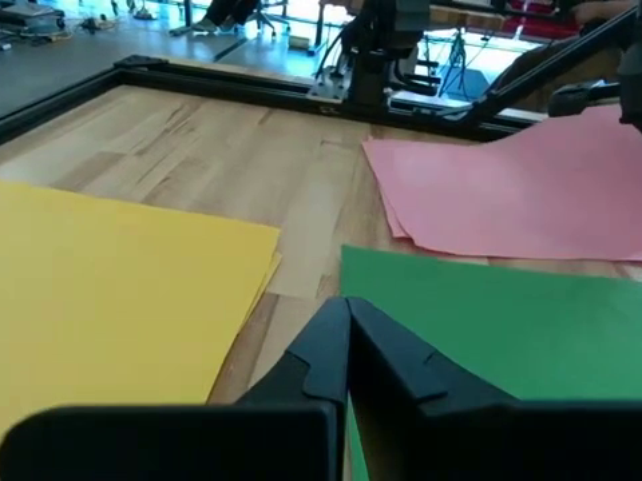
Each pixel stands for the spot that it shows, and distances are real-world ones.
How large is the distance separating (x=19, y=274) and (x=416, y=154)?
16.71 inches

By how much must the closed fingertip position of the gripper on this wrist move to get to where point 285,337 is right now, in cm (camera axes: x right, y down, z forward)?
(-3.1, 4.2, 16.7)

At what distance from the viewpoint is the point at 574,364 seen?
11.21 inches

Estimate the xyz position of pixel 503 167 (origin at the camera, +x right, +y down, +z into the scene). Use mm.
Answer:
(221, -88, 528)

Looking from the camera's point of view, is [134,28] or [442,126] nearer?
[442,126]

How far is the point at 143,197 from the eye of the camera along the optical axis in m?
0.390

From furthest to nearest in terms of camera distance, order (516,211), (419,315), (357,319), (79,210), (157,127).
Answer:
1. (157,127)
2. (516,211)
3. (79,210)
4. (419,315)
5. (357,319)

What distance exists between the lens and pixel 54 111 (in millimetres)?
519

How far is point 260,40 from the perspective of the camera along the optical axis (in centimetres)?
443.4

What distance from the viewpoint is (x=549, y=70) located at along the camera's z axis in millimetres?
530

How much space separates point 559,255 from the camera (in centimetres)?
38.7

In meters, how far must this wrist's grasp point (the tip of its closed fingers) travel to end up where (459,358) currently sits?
0.194

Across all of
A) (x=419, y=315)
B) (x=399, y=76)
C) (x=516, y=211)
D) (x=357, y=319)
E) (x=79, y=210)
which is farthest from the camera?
(x=399, y=76)

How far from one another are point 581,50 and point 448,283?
1.234ft

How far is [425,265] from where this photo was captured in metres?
0.352

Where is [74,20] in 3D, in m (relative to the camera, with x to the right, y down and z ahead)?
(-2.418, -2.156, 4.176)

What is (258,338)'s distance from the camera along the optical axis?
10.75 inches

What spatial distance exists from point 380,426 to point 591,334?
29.8 centimetres

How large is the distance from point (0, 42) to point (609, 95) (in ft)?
14.775

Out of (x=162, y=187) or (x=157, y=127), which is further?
(x=157, y=127)

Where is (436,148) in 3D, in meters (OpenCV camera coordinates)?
(0.146, -0.116, 0.551)

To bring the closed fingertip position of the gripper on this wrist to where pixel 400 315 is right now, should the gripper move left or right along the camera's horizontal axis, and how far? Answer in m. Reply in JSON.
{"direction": "right", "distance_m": 0.047}

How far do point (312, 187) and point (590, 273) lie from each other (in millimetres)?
262

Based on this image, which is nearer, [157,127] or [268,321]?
[268,321]

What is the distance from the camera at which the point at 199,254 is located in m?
0.330

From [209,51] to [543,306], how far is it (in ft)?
13.987

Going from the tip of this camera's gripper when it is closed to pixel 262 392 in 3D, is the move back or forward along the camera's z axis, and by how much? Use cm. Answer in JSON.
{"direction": "back", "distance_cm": 4.8}
